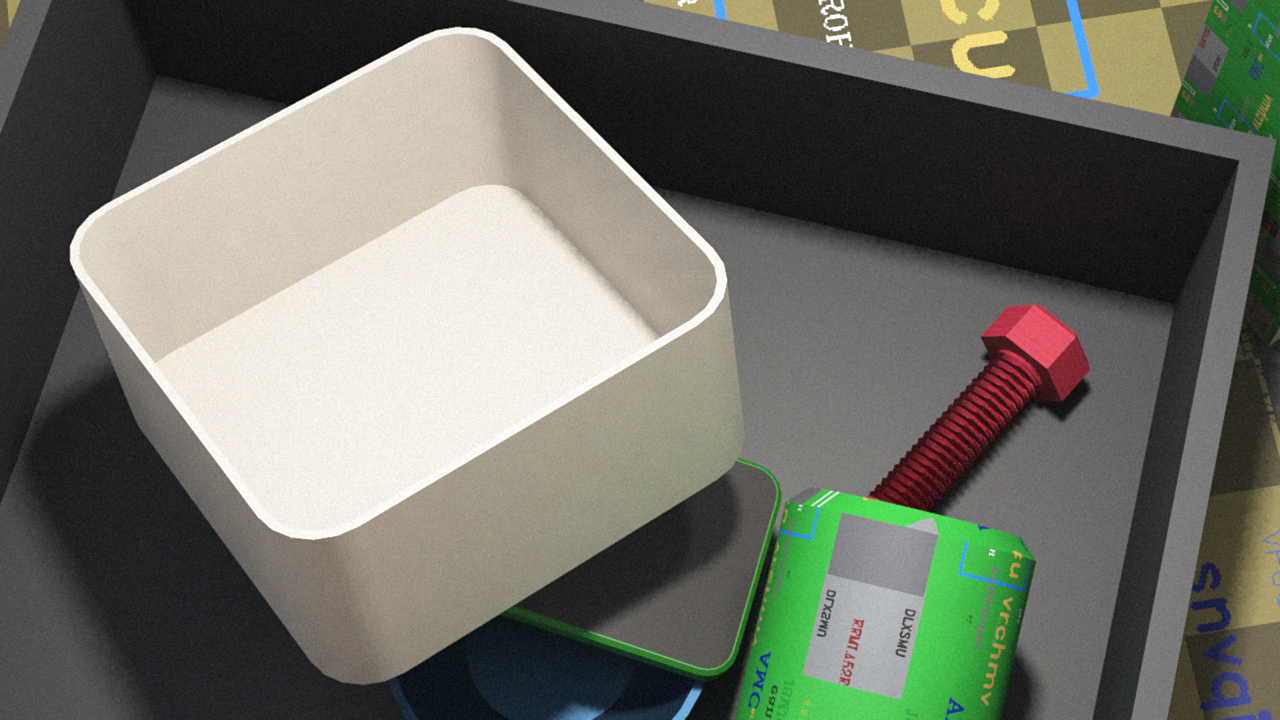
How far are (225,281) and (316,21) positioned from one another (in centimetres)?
10.0

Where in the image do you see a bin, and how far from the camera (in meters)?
(414,346), 0.838 meters

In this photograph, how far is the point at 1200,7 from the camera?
0.95m

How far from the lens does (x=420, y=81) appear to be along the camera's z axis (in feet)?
2.74

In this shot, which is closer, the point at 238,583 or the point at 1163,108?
the point at 238,583

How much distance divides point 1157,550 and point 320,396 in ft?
0.88

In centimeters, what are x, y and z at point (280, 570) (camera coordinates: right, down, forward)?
(-10.2, 6.0, 72.7)

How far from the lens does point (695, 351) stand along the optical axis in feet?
2.45

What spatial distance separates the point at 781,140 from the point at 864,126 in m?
0.04

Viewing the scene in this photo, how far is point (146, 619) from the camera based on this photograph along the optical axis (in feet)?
2.87

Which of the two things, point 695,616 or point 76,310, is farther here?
point 76,310

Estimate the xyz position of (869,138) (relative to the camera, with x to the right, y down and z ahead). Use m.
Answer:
(0.076, -0.073, 0.851)

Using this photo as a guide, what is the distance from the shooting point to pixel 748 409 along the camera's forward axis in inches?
35.35

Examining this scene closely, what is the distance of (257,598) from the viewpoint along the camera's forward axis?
0.88 m

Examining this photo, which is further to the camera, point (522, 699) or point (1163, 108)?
point (1163, 108)

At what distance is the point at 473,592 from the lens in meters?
0.76

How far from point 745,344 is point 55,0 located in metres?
0.26

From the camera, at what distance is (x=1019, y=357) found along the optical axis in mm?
876
